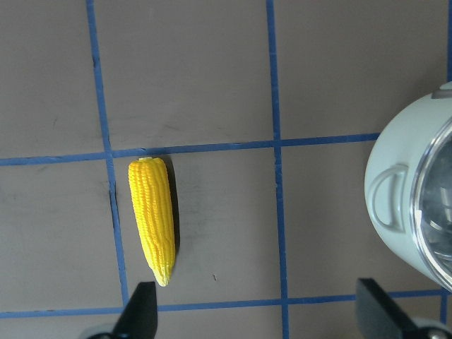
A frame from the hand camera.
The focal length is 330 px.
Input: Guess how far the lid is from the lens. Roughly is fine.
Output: Roughly 40 centimeters
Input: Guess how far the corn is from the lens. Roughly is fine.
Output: Roughly 42 centimeters
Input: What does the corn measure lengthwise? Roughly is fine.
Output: Roughly 18 centimeters
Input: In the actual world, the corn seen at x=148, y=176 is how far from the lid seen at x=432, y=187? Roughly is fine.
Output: Roughly 35 centimeters
